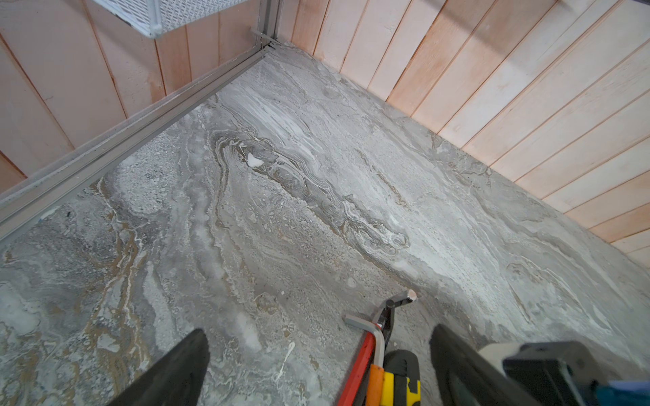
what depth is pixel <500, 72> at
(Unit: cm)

41.9 centimetres

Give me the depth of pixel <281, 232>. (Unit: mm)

255 millimetres

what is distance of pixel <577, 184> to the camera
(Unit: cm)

48.7 centimetres

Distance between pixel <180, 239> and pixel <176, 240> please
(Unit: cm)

0.4 centimetres

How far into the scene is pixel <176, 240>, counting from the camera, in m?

0.215 metres

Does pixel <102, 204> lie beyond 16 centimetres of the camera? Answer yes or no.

yes

